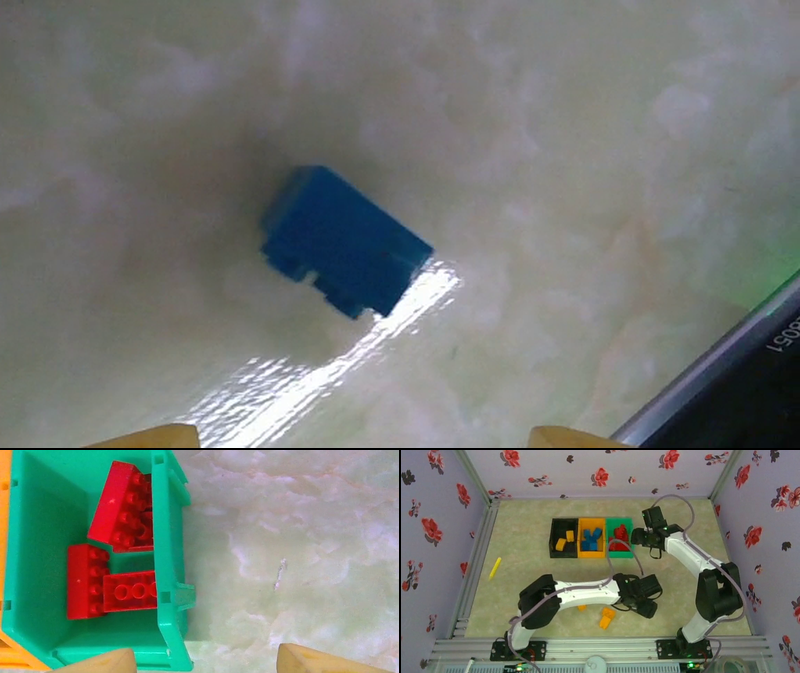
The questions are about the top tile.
remaining stroke from the jaw tips to the metal rail at (663, 409) ... 69 millimeters
required lateral move for the metal rail at (663, 409) ... Right
